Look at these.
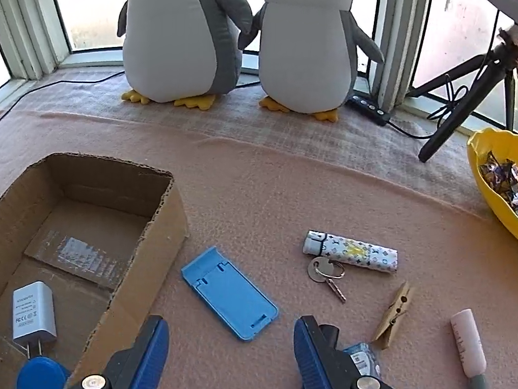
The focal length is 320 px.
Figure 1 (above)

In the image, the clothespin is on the right.
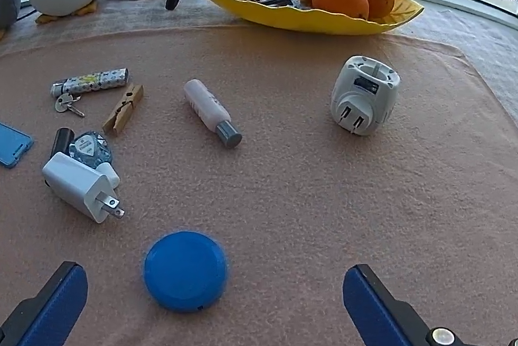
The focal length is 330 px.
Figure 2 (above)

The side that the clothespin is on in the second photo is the left.
